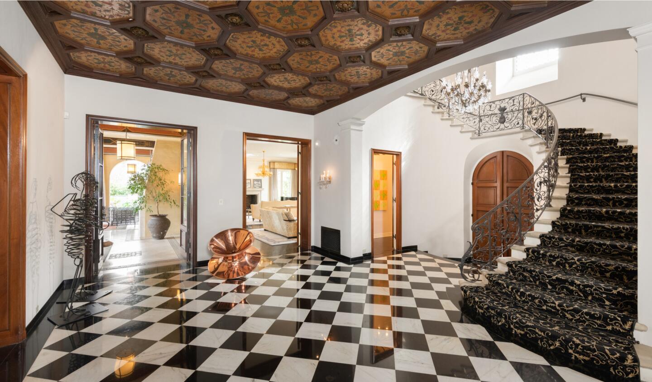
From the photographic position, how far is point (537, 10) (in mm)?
2693

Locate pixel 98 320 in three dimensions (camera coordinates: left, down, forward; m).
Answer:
(2.46, 1.40, 2.98)

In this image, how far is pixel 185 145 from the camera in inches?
213

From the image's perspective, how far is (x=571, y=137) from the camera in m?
5.54

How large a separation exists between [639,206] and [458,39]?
2.40 meters

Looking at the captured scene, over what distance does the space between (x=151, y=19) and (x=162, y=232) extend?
6.48 metres

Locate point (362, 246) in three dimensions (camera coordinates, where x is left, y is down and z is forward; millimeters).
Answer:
(-764, 1143, 5707)

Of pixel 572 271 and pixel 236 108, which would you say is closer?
pixel 572 271

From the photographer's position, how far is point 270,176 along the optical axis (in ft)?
48.6

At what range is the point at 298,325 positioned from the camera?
289cm

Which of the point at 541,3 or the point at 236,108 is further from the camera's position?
the point at 236,108

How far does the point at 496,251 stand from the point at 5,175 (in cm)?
563

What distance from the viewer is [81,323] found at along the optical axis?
9.55ft

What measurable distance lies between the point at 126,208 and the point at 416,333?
13312 millimetres

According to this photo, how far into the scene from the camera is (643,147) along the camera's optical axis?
2.20 m

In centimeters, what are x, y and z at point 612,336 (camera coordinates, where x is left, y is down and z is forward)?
(-232, 118, 223)

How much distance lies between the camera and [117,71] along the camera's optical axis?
427 cm

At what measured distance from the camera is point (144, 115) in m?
4.70

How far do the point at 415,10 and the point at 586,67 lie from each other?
585 cm

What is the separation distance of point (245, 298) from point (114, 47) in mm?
3647

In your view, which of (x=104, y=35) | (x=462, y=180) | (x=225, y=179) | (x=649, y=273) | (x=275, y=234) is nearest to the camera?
(x=649, y=273)

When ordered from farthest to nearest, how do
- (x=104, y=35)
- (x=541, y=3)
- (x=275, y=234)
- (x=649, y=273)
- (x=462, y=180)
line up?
(x=275, y=234) > (x=462, y=180) > (x=104, y=35) > (x=541, y=3) > (x=649, y=273)
